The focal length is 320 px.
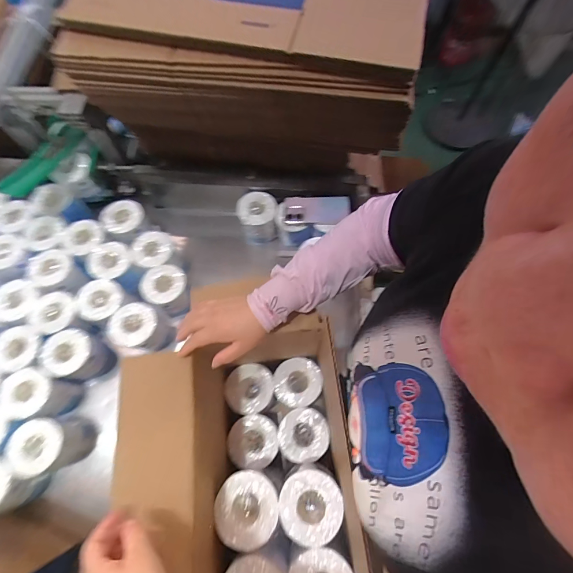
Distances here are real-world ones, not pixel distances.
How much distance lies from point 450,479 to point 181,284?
682mm

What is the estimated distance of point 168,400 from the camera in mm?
470

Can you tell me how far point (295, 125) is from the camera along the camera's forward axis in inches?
26.31

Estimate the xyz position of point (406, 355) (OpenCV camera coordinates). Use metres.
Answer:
(0.106, 0.061, 0.286)

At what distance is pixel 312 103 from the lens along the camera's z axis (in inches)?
23.44

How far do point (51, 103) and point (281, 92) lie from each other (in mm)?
564

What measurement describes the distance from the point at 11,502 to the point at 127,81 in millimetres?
832

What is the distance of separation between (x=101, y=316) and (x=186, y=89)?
0.520 metres

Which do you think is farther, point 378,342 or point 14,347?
point 14,347

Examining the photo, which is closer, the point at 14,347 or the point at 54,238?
the point at 14,347

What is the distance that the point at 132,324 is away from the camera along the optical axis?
2.423 feet

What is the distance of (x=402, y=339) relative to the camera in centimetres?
29.0

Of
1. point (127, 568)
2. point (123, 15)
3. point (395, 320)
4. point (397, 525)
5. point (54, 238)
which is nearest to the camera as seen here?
point (397, 525)

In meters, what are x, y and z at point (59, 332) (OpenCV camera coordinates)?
(-0.511, 0.103, 0.727)

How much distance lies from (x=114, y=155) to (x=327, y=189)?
605mm

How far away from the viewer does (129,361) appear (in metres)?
0.468

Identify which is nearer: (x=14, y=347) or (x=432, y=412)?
(x=432, y=412)

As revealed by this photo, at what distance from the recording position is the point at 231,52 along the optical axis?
0.535 m

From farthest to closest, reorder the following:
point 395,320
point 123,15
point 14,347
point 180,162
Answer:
point 180,162
point 14,347
point 123,15
point 395,320

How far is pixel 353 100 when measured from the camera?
577 millimetres

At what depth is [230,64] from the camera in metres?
0.556

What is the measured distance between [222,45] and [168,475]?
664 mm

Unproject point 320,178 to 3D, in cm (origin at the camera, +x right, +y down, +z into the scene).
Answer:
(9.3, -29.2, 87.5)
